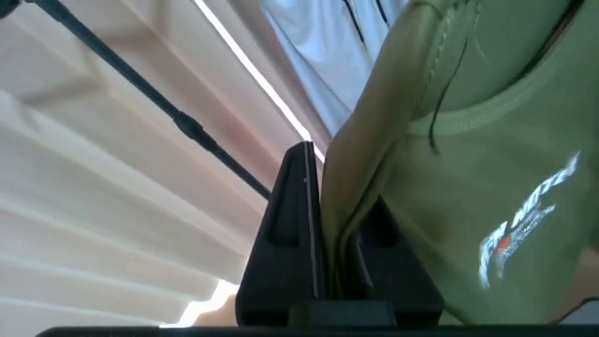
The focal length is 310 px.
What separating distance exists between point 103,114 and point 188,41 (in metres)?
0.263

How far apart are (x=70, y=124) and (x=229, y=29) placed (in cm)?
40.7

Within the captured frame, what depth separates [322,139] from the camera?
994 mm

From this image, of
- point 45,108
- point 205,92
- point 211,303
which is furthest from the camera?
point 211,303

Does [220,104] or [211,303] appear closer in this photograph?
[220,104]

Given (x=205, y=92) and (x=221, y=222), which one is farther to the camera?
(x=221, y=222)

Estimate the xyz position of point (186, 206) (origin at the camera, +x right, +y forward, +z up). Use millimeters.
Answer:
(-342, 959, -114)

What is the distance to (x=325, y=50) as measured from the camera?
68.6 cm

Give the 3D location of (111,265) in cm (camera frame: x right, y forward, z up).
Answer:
(-61.0, 101.4, -31.6)

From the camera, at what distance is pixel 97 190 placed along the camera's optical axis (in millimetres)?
847

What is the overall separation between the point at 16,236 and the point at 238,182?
60.6 cm

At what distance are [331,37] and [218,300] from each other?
4.078 ft

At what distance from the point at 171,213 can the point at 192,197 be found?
0.126 metres

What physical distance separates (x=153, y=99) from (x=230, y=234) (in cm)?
68.4

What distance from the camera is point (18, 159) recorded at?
0.707 meters

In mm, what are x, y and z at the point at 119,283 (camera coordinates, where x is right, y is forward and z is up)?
(-626, 1084, -401)

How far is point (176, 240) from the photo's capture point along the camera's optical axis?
1083 millimetres

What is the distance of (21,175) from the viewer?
723 mm

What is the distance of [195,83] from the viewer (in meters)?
0.781

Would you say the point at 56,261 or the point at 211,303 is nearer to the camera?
the point at 56,261

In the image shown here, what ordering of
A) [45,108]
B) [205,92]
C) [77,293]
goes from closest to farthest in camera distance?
[45,108] < [205,92] < [77,293]

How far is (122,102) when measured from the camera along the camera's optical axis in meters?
0.736

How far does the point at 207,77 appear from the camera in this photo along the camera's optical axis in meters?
0.775
